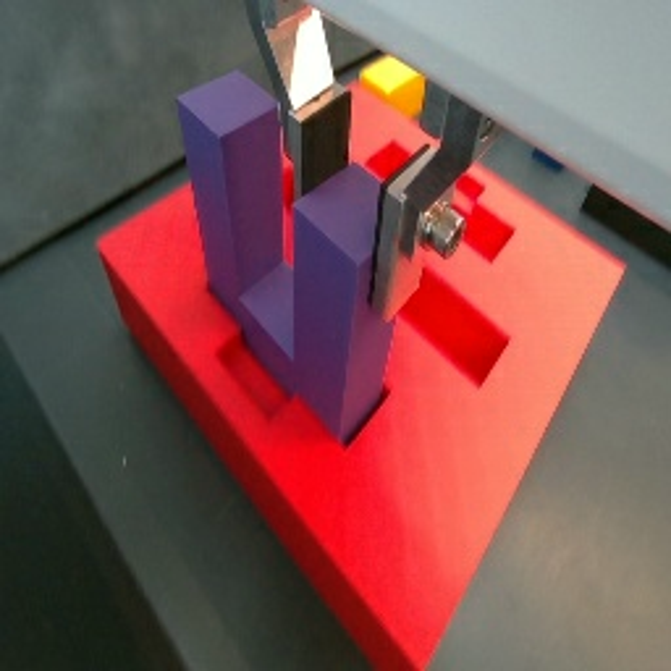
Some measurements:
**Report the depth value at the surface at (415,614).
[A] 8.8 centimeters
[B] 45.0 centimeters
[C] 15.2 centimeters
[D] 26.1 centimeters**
[C] 15.2 centimeters

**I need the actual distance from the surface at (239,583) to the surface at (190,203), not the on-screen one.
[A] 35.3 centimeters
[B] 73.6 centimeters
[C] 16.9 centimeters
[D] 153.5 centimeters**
[C] 16.9 centimeters

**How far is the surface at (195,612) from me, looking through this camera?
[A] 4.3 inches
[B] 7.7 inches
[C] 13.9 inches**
[B] 7.7 inches

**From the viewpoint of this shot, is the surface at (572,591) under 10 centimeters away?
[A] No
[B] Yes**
[A] No

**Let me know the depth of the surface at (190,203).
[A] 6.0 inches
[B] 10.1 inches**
[B] 10.1 inches

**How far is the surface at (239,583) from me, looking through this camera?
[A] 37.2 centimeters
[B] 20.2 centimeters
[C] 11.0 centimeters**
[B] 20.2 centimeters

